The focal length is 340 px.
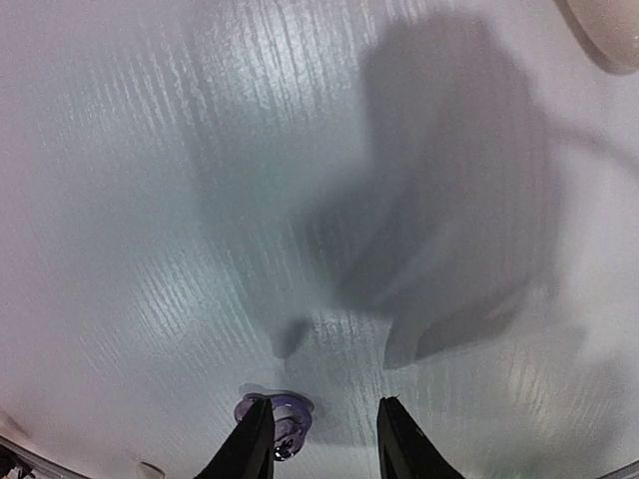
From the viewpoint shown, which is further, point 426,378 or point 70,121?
point 426,378

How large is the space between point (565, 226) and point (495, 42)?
0.172 ft

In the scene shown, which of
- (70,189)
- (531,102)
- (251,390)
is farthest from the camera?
(251,390)

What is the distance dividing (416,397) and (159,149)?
0.116 m

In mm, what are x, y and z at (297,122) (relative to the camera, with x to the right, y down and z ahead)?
(-5, -27, 75)

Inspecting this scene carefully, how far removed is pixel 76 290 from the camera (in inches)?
4.26

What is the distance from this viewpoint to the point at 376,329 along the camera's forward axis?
0.322 ft

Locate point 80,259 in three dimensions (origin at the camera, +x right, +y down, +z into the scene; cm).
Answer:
(-8.6, 0.8, 10.1)

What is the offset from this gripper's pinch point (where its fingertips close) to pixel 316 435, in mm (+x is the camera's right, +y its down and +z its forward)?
(-3, 31, 35)

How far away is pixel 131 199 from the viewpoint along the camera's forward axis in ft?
0.288

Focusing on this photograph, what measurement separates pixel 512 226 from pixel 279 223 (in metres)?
0.061

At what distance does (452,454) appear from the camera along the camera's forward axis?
129 millimetres

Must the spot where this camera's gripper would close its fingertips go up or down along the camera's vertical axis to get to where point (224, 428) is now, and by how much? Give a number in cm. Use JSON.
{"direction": "down", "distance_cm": 3.3}

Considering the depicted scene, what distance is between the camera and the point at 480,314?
9.3 centimetres

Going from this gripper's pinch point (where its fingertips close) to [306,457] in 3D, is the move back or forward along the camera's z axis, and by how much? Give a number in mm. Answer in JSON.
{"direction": "forward", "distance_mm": 45}

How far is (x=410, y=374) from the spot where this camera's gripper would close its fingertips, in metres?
0.032

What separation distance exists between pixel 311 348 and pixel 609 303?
0.344 feet

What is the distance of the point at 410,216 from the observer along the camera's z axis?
0.082 meters

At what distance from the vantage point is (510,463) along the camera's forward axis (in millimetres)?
133

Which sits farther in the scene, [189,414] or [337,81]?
[189,414]

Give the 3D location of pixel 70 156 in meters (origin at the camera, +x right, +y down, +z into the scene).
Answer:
(-0.078, -0.026, 0.084)

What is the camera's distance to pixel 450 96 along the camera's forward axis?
0.223 feet

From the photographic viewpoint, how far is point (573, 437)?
0.402 feet

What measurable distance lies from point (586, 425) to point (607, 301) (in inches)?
3.46

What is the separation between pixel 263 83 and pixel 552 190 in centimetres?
7.7

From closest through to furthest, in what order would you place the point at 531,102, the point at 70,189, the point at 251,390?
the point at 531,102, the point at 70,189, the point at 251,390

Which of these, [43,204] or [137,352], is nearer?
[43,204]
